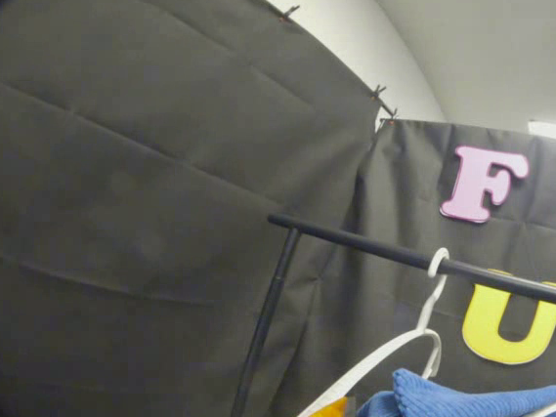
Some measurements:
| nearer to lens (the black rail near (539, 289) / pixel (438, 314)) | The black rail near (539, 289). |
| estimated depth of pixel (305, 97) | 1.08 m. |
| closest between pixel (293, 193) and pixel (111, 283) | Pixel (111, 283). |
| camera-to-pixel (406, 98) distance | 1.95 m. |
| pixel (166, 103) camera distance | 0.76 m. |
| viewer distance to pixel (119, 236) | 0.68 m. |
